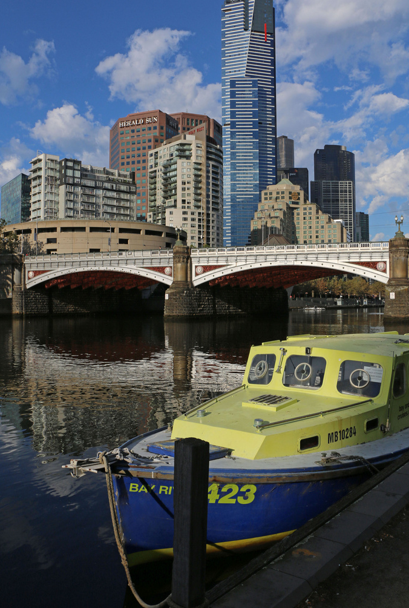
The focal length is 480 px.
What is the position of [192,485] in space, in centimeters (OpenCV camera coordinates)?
(-11, 172, 458)

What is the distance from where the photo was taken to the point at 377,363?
30.0 feet

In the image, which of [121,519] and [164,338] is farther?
[164,338]

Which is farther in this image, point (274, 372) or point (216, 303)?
point (216, 303)

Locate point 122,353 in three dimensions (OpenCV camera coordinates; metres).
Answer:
(-5.33, 3.21, 31.40)

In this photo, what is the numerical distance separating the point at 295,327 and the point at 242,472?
152ft

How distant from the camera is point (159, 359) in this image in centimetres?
2840

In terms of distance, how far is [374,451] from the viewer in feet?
27.7

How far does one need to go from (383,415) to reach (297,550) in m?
4.44

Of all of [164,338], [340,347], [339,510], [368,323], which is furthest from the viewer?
[368,323]

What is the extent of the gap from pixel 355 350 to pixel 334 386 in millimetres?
921

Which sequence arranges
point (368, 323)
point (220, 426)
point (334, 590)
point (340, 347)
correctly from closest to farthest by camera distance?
point (334, 590)
point (220, 426)
point (340, 347)
point (368, 323)

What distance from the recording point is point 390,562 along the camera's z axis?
203 inches

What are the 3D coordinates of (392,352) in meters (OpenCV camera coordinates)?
(3.72, 0.97, 9.51)

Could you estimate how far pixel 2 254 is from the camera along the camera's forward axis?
75056 mm

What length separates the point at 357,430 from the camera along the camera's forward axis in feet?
27.7

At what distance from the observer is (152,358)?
29.0 m

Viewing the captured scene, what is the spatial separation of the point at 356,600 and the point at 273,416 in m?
3.67

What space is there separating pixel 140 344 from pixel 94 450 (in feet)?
80.4

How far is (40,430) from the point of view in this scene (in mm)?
13713

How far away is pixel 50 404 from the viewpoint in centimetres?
1718

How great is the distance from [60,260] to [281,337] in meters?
40.8

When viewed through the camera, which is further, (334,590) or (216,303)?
(216,303)
